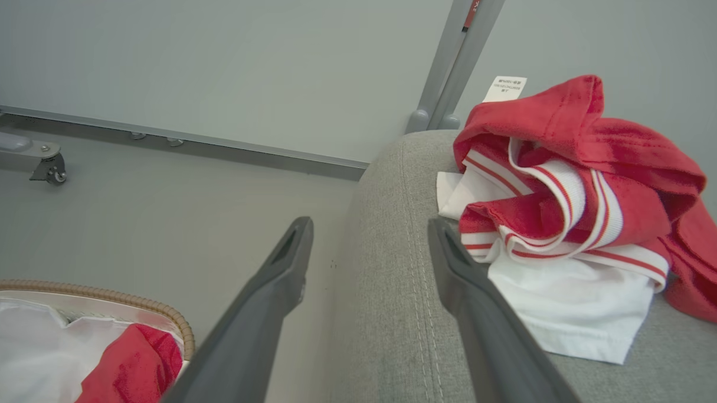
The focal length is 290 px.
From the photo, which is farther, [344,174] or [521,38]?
[344,174]

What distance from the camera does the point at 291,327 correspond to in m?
0.49

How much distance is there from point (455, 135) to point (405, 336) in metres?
0.25

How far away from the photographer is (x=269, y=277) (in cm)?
8.1

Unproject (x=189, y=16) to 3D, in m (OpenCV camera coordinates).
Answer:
(-0.303, -0.333, 0.536)

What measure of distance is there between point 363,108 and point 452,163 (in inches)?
15.31

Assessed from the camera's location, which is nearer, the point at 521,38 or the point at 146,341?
the point at 146,341

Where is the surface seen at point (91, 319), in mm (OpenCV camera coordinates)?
(-347, 153, 354)

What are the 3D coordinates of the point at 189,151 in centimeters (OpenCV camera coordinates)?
(-45.0, -13.4, 78.2)

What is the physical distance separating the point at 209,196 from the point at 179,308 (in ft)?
0.91

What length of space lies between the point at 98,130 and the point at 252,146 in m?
0.46

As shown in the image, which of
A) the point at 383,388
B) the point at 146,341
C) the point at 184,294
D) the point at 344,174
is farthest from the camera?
the point at 344,174

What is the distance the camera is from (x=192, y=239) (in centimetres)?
59.0

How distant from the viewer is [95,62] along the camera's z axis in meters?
0.59

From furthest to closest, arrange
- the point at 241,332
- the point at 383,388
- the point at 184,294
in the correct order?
the point at 184,294, the point at 383,388, the point at 241,332

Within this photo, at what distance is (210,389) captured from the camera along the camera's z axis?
5.3cm

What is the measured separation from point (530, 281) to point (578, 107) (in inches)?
4.37

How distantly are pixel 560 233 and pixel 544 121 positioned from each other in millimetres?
72

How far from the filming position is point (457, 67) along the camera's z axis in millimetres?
582

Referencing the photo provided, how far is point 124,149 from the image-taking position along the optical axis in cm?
74.5

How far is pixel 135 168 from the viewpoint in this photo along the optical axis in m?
0.71

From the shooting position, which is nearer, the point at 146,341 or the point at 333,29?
the point at 146,341

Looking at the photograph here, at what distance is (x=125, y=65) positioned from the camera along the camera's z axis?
0.60 metres
